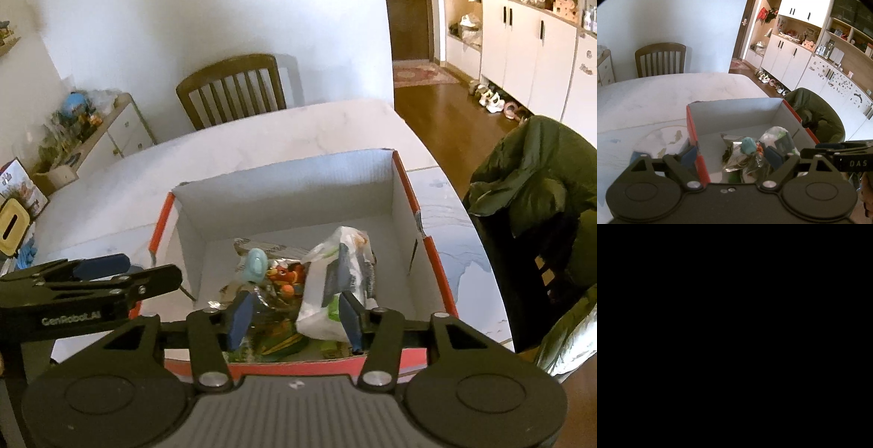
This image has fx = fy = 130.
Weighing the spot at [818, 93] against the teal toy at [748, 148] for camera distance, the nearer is the teal toy at [748, 148].
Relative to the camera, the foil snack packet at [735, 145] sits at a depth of 0.26 m.
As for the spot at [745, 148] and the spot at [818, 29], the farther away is the spot at [818, 29].
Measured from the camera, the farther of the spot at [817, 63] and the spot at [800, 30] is the spot at [800, 30].
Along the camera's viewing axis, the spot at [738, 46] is 2.65 m out.
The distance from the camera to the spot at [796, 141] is 0.31 m.
